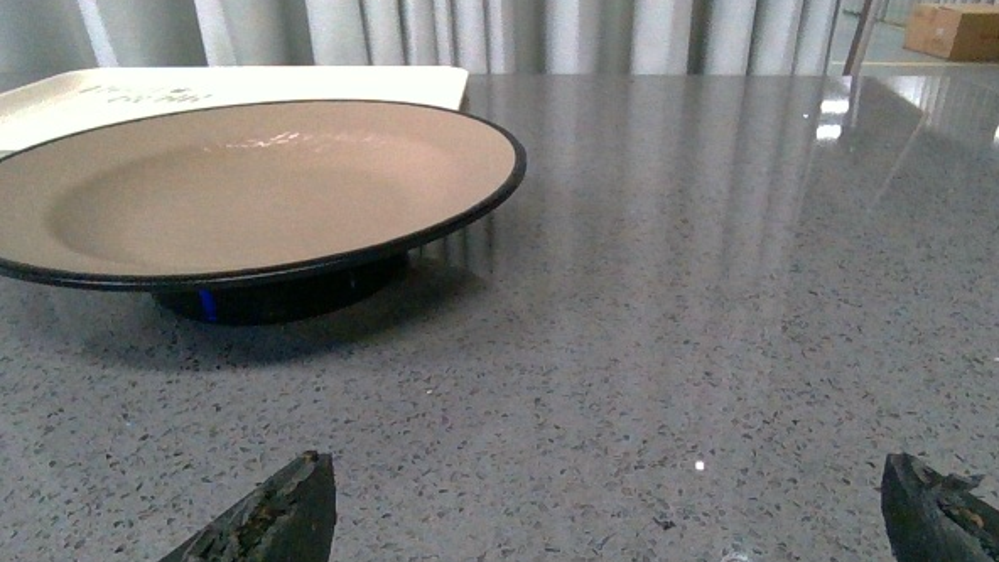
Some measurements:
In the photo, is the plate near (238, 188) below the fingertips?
No.
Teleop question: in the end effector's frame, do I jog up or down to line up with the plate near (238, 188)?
Down.
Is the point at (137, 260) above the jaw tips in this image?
Yes.
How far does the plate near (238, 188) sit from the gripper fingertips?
Around 29.5 centimeters.
